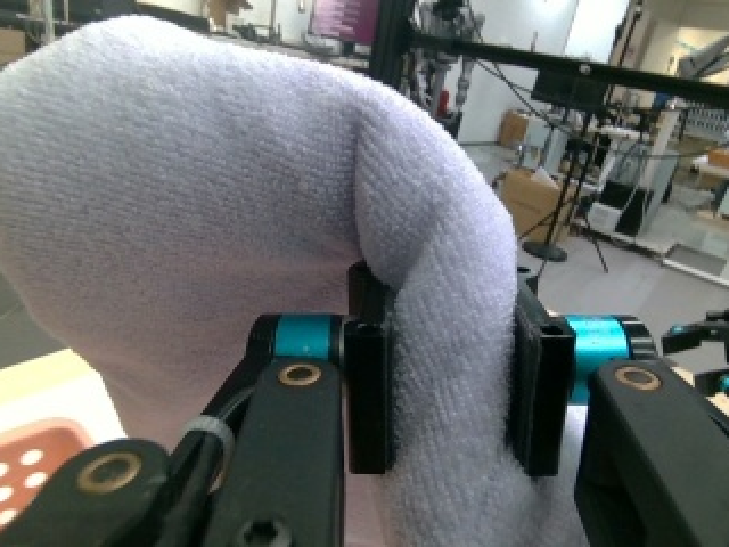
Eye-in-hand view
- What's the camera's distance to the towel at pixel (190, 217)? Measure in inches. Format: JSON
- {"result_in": 3.6}
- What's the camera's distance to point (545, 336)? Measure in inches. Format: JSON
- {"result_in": 2.9}
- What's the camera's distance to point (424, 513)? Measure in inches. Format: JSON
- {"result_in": 3.0}
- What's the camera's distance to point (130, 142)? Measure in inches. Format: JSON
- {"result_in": 3.5}
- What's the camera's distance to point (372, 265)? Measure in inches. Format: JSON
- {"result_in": 3.5}
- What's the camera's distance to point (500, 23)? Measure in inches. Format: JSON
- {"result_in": 169.6}
